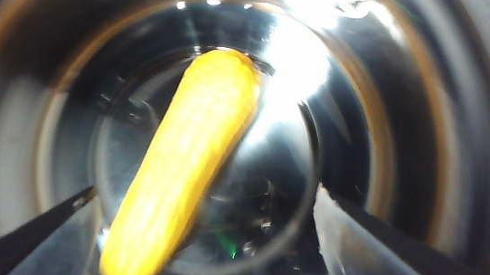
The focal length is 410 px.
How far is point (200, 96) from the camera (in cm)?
19.7
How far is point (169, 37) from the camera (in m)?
0.226
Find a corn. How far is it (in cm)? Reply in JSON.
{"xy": [210, 114], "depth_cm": 19.4}
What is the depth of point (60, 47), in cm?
21.3
